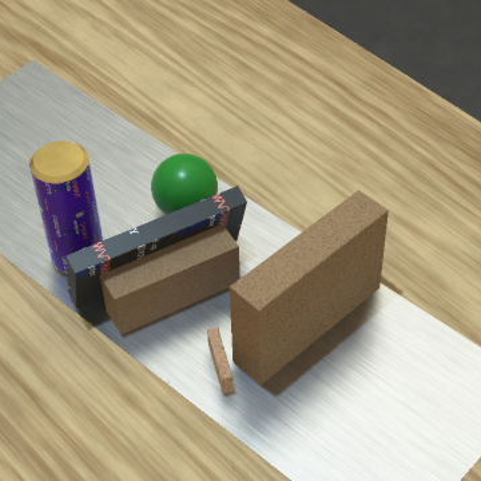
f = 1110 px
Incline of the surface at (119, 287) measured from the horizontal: 1 deg
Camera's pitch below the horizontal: 49 deg
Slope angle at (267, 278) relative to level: 0 deg
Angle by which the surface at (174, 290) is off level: 90 deg
